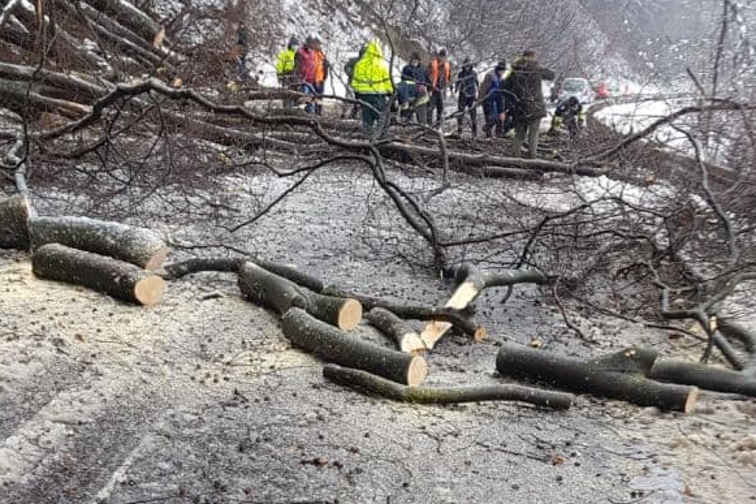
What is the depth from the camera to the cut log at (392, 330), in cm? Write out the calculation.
Edge pixels: (371, 308), (423, 352)
Physical span across the line of sight ≈ 41.5 cm
Apparent span = √((423 − 371)² + (352 − 308)²) = 68 px
Focal length ≈ 770 px
Depth = focal length × physical span / apparent span = 770 × 41.5 / 68 = 469.9 cm
